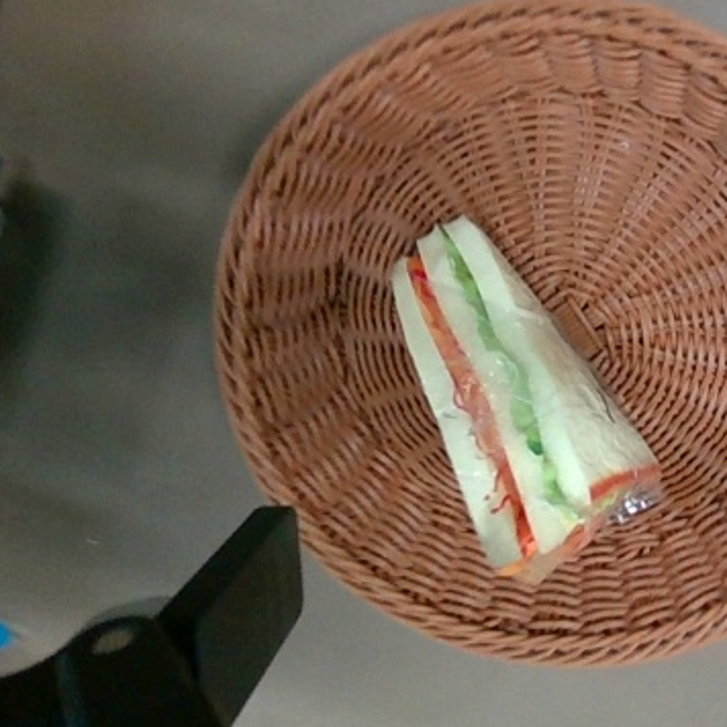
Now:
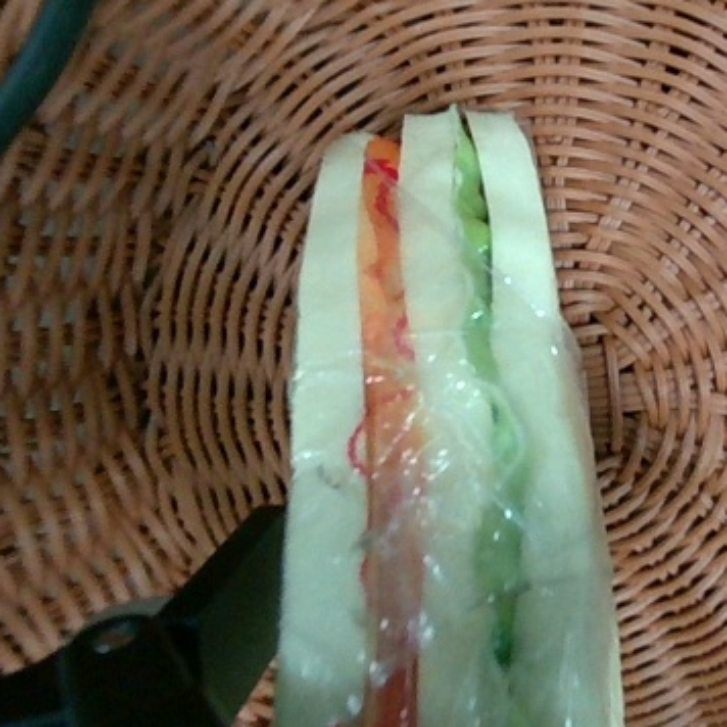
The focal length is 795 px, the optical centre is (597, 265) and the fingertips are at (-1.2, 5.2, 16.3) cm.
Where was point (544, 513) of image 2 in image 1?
[536, 390]
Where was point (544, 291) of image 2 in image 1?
[508, 298]
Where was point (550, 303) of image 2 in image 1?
[513, 302]
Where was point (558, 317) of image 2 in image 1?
[519, 306]
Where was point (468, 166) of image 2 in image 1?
[454, 254]
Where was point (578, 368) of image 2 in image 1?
[545, 324]
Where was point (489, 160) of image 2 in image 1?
[462, 246]
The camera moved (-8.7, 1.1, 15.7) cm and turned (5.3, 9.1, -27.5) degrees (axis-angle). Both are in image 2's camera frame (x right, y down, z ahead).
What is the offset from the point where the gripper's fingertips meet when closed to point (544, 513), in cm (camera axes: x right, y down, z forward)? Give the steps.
Match in image 1: (536, 390)
Lens distortion: small
Corrected for the turn = (536, 390) rotated by (-5.3, -9.1, 27.5) degrees = (337, 394)
Shift in x = 337 - 544 = -207 px
Pixels from centre = 337 - 597 = -260 px
Depth = (focal length * move right - pixels from centre * move ahead) / shift = (795 * (-8.7) - (-260) * 15.7) / (-207) = (-6916.5 - (-4082)) / (-207) = -2834.5 / (-207) = 13.7 cm
Right of the camera = (x - centre x) * depth / focal length = (544 - 597) * 13.7 / 795 = -0.9 cm
Down from the camera = (y - centre y) * depth / focal length = (513 - 265) * 13.7 / 795 = 4.3 cm
Offset = (right, down, depth) - fingertips = (-0.9, 4.3, 13.7) - (-1.2, 5.2, 16.3) = (0.3, -0.9, -2.6) cm
Would closing now pinch that exact spot? maybe
